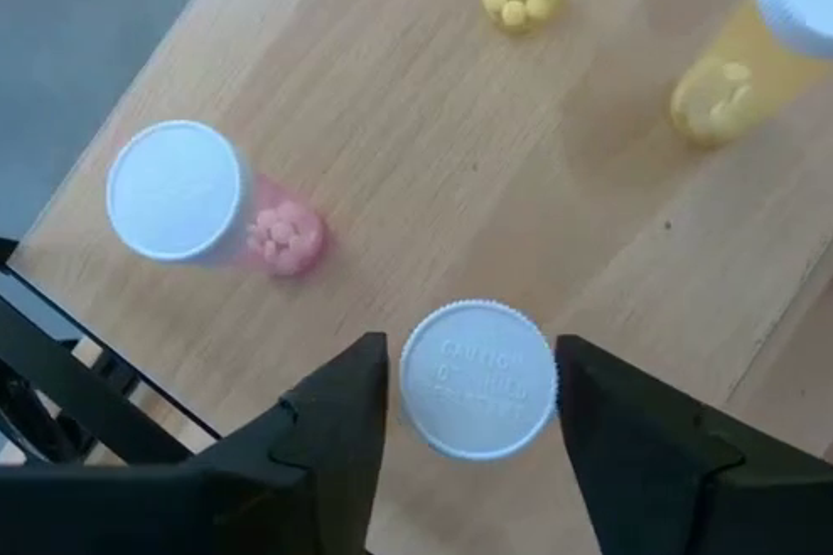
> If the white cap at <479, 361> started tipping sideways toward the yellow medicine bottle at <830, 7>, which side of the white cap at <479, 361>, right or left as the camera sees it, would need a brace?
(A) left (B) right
B
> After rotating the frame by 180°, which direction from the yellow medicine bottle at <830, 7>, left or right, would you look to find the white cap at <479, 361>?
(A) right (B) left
A
